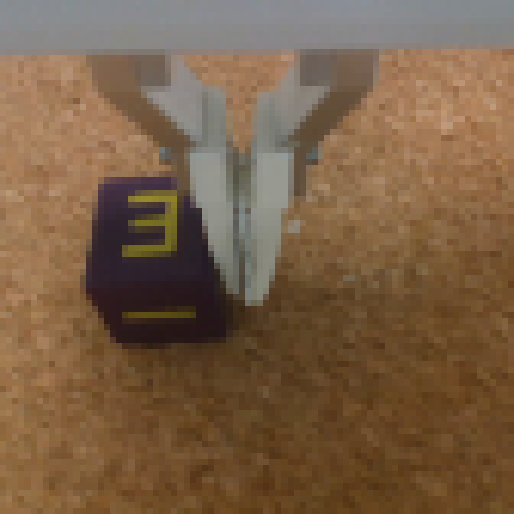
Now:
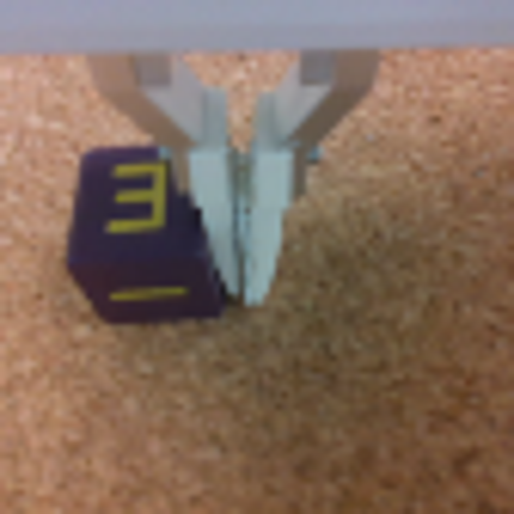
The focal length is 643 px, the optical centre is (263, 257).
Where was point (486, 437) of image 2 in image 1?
[223, 449]
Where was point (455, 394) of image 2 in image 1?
[204, 411]
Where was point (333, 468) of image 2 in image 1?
[81, 479]
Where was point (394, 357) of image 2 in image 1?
[157, 378]
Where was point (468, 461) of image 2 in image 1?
[202, 472]
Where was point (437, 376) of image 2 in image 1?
[192, 394]
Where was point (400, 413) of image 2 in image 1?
[152, 428]
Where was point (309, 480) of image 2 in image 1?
[57, 490]
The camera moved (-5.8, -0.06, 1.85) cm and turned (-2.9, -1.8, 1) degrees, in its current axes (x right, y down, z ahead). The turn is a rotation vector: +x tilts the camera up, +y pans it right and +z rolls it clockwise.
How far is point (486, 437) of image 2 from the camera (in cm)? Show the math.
Match in image 1: (223, 449)
Lens distortion: small
Corrected for the turn = (223, 449) rotated by (2.9, 1.8, -1) degrees = (247, 414)
Shift in x = 247 - 486 = -239 px
Pixels from centre = 247 - 263 = -16 px
Depth = (focal length * move right - pixels from centre * move ahead) / shift = (643 * (-5.8) - (-16) * 1.85) / (-239) = (-3729.4 - (-29.6)) / (-239) = -3699.8 / (-239) = 15.5 cm
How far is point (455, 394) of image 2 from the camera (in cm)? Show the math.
Match in image 1: (204, 411)
Lens distortion: small
Corrected for the turn = (204, 411) rotated by (2.9, 1.8, -1) degrees = (227, 377)
Shift in x = 227 - 455 = -228 px
Pixels from centre = 227 - 263 = -36 px
Depth = (focal length * move right - pixels from centre * move ahead) / shift = (643 * (-5.8) - (-36) * 1.85) / (-228) = (-3729.4 - (-66.6)) / (-228) = -3662.8 / (-228) = 16.1 cm
